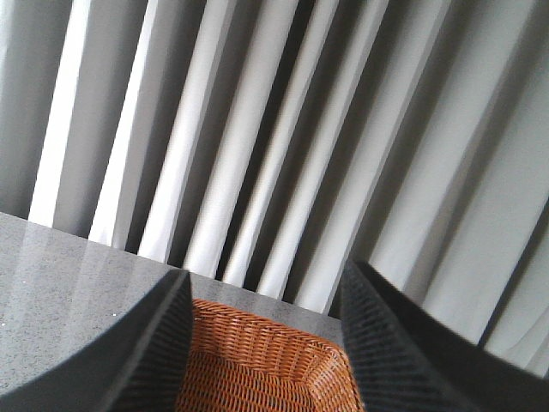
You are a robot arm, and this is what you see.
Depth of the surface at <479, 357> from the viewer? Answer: 7.2 cm
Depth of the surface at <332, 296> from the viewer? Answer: 78.8 cm
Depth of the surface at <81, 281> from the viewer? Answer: 64.1 cm
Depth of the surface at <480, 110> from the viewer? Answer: 67.5 cm
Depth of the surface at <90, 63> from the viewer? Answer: 70.7 cm
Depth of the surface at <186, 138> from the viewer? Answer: 72.5 cm
